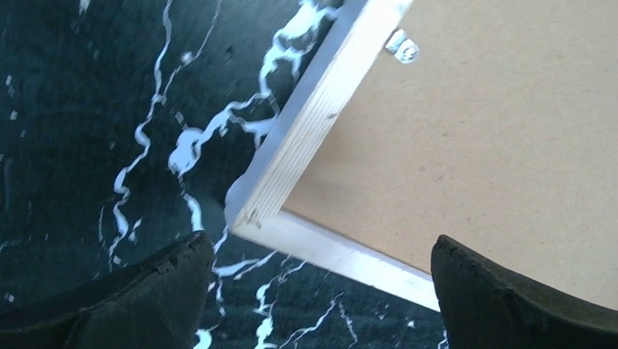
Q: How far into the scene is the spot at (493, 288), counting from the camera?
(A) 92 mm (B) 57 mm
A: A
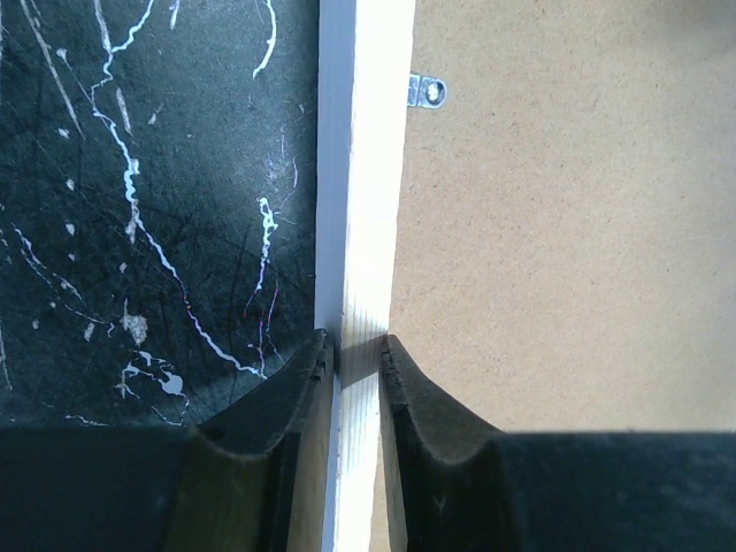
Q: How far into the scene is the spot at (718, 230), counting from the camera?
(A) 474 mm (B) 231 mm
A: B
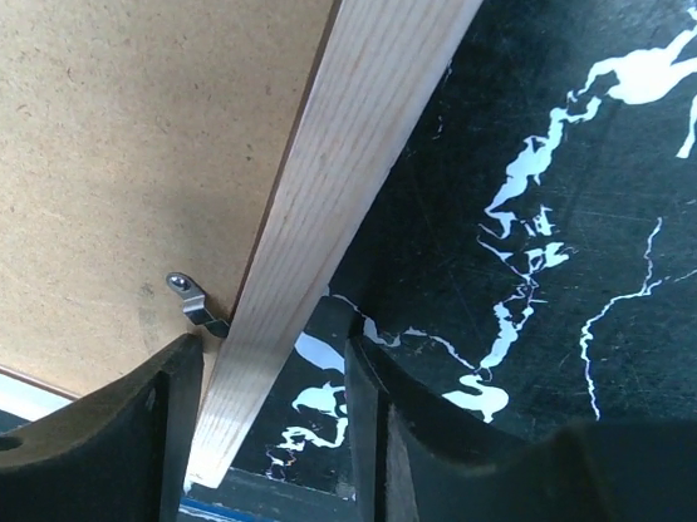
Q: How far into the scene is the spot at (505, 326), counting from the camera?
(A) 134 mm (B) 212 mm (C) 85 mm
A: A
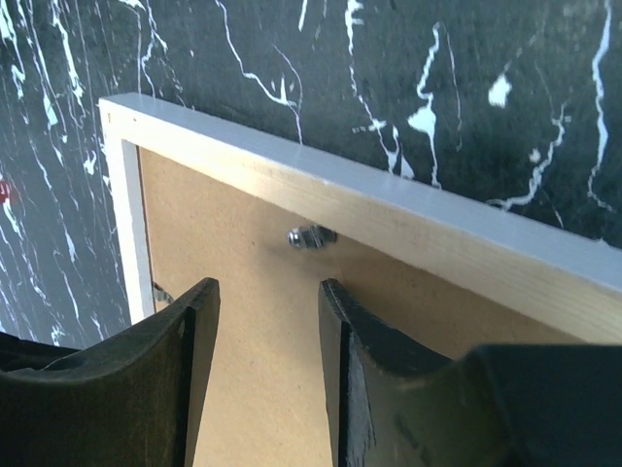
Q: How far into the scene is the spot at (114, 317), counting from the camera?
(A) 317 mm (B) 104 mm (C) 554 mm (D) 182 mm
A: A
